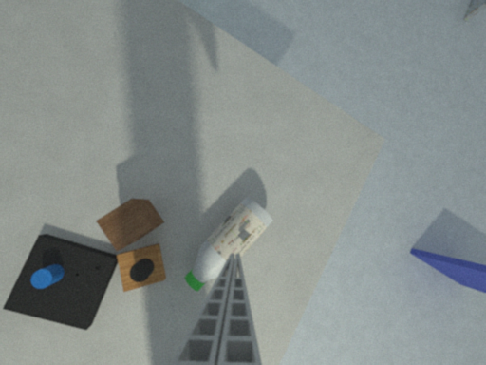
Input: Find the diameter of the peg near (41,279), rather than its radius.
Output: 0.025 m
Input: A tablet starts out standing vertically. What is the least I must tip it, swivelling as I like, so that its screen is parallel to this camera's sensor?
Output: 80 deg
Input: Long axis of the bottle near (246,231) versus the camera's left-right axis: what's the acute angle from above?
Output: 47 deg
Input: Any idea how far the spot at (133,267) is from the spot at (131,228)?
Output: 0.070 m
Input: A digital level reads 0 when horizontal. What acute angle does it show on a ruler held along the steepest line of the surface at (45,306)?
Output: 0 deg
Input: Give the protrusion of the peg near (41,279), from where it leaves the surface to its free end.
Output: 0.022 m
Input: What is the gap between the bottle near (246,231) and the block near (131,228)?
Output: 0.070 m
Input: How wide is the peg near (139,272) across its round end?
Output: 0.028 m
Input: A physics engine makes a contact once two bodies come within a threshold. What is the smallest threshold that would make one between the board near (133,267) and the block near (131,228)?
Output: 0.012 m
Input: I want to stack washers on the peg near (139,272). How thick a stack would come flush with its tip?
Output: 0.021 m
